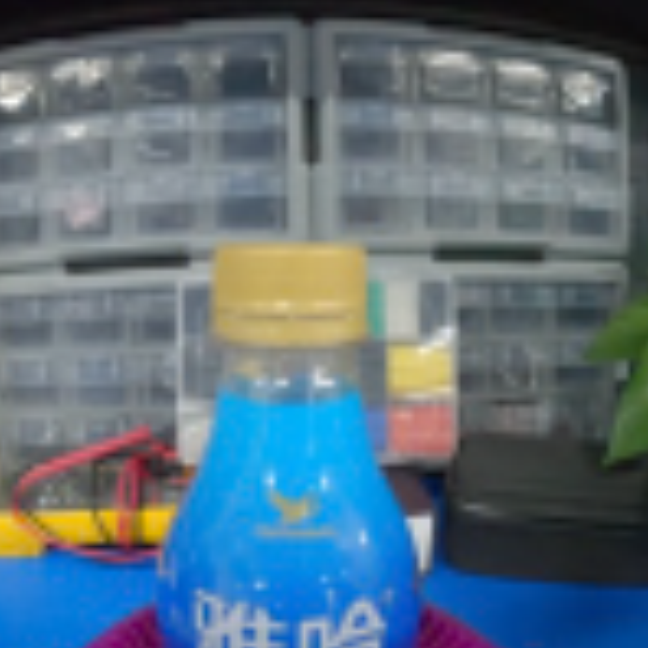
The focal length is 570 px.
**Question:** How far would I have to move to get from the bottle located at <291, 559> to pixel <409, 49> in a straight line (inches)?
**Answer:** 16.4 in or so.

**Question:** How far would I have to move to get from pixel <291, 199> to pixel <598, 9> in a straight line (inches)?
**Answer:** 14.8 in or so.

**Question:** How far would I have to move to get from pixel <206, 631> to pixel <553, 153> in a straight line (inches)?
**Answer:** 18.0 in or so.

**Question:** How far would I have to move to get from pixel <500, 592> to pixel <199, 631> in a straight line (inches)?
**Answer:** 11.5 in or so.

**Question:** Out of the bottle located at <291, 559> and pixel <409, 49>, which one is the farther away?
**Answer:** Pixel <409, 49> is more distant.

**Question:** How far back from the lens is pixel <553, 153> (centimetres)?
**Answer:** The depth is 44.0 cm.

